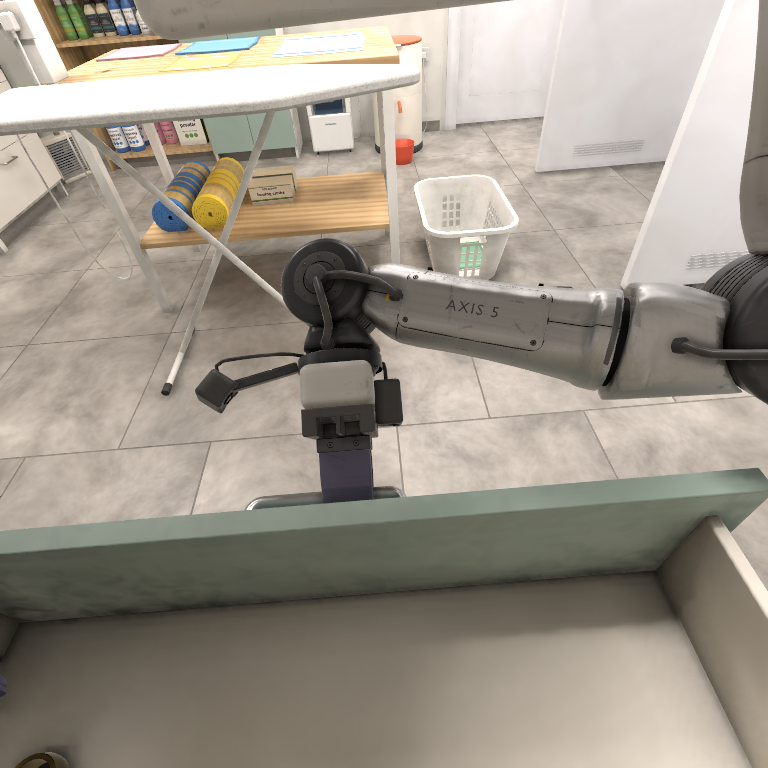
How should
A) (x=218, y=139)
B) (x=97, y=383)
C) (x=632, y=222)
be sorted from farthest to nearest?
1. (x=218, y=139)
2. (x=632, y=222)
3. (x=97, y=383)

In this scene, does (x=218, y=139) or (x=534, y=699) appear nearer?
(x=534, y=699)

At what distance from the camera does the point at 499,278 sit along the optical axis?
6.523ft

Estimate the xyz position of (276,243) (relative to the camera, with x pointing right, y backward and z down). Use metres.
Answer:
(-0.572, -2.352, -0.747)

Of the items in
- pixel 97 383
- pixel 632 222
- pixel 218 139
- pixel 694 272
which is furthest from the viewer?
pixel 218 139

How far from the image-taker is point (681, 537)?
12.78 inches

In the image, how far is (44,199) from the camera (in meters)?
2.856

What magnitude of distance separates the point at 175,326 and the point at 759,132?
6.454 ft

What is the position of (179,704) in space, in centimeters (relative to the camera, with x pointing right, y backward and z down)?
(-14.8, -32.1, 23.3)

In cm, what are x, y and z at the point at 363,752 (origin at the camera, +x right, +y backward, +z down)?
(-1.4, -29.6, 24.6)

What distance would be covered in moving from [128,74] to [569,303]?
5.464ft

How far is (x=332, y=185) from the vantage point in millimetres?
2038

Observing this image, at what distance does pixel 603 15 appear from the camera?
2245 mm

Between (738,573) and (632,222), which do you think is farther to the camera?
(632,222)

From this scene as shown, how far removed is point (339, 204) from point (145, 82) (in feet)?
2.769

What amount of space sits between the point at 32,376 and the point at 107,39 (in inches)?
96.01

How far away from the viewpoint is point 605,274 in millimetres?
1959

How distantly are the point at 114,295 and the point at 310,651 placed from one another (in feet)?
7.277

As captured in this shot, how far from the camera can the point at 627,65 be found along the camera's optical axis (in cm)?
240.3

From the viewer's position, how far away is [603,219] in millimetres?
2316

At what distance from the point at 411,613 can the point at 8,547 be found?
0.935 feet

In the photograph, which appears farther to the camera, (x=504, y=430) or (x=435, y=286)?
(x=504, y=430)

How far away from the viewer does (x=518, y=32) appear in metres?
3.164
